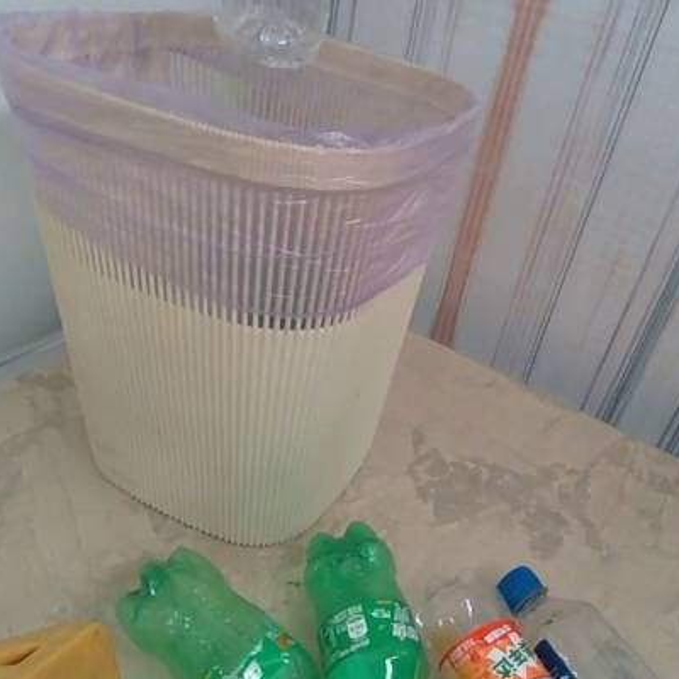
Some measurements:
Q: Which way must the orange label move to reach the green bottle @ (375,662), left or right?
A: left
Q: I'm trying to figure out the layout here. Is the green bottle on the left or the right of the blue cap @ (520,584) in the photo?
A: left
